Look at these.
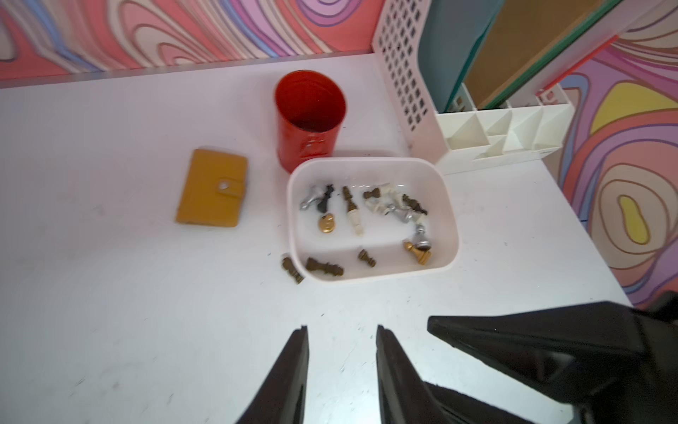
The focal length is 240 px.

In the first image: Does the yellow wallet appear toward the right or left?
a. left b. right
a

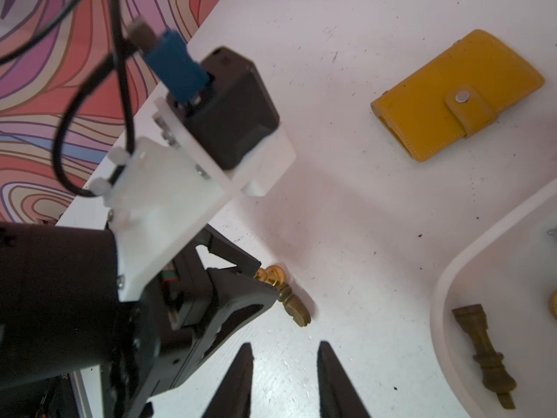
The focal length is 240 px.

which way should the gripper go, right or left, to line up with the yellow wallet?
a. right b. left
a

